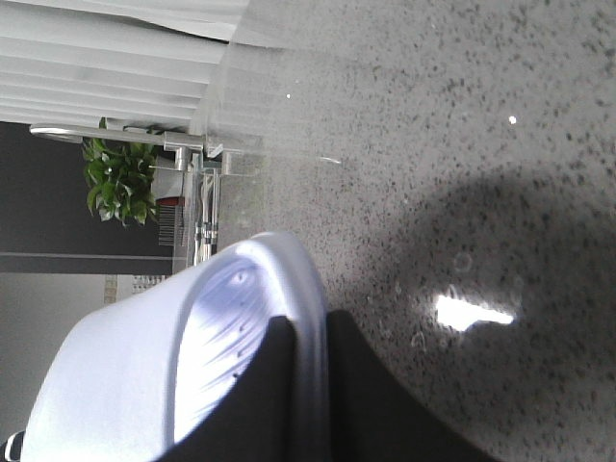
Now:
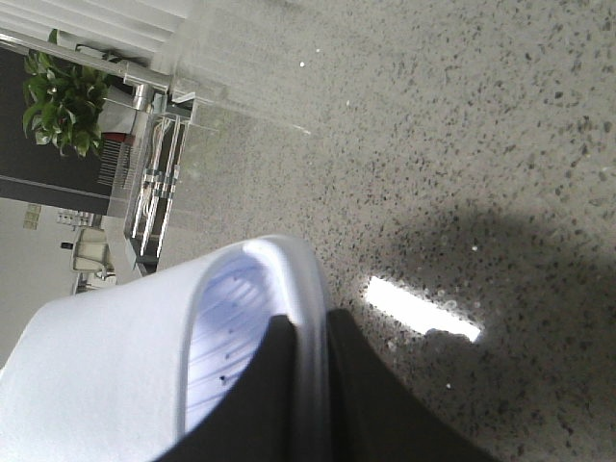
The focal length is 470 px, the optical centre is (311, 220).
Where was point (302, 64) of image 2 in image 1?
[289, 95]
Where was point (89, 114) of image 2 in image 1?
[143, 184]
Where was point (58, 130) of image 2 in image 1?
[118, 204]
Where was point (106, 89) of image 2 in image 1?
[154, 160]
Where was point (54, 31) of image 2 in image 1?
[103, 119]
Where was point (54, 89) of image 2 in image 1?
[110, 169]
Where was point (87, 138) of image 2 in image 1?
[144, 207]
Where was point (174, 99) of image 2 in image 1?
[209, 155]
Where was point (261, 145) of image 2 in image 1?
[271, 172]
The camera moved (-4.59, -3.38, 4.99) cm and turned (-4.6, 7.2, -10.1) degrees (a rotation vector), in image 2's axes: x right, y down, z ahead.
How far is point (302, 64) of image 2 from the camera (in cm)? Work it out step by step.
Same point in image 1: (289, 95)
Lens distortion: small
Without the rotation = (289, 95) rotated by (4.6, -7.2, 10.1) degrees = (255, 45)
Shift in x = 255 - 302 = -47 px
Pixels from centre = 255 - 311 = -56 px
Depth = (focal length * move right - pixels from centre * move ahead) / shift = (470 * (-4.59) - (-56) * 4.99) / (-47) = (-2157.3 - (-279.44)) / (-47) = -1877.86 / (-47) = 40.0 cm
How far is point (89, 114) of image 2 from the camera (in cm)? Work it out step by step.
Same point in image 1: (143, 184)
Lens distortion: small
Without the rotation = (143, 184) rotated by (4.6, -7.2, 10.1) degrees = (84, 106)
Shift in y = 106 - 114 = -8 px, too small to triangulate
Depth by eye ~ 142.0 cm
